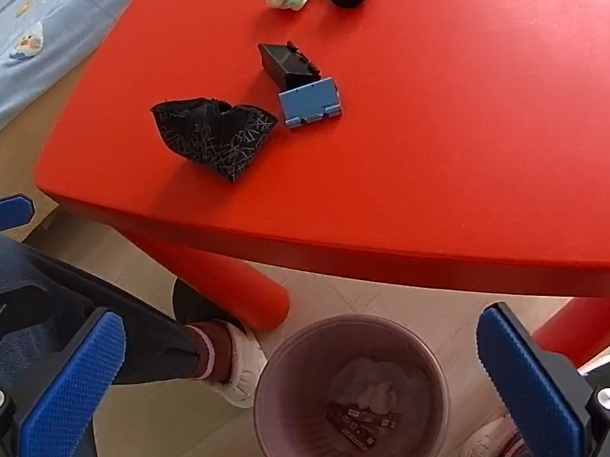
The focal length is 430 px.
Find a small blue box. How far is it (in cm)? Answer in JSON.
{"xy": [310, 104], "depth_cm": 23.2}
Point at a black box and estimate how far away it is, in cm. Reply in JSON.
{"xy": [288, 62], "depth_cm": 24.8}
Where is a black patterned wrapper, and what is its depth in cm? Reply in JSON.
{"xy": [216, 135], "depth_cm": 21.4}
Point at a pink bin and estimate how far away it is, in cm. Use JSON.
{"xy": [353, 407], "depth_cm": 55.4}
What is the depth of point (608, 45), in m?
0.19
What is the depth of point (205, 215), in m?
0.23
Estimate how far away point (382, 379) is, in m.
0.56
